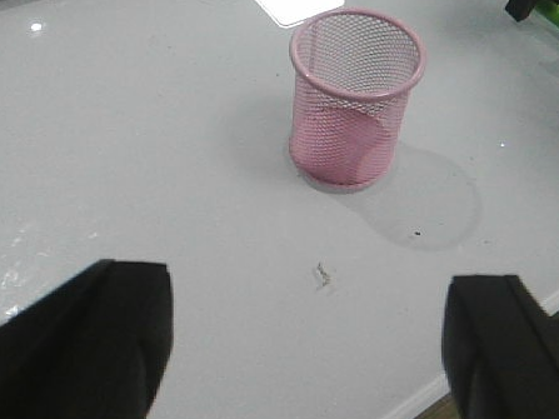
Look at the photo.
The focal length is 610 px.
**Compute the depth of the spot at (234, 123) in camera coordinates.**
482 mm

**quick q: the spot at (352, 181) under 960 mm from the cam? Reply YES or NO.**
YES

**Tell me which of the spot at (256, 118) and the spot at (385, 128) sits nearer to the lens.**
the spot at (385, 128)

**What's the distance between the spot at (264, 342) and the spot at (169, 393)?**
61 mm

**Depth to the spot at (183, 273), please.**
406 mm

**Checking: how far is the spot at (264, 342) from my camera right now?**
380 mm

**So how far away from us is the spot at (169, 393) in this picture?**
362 mm

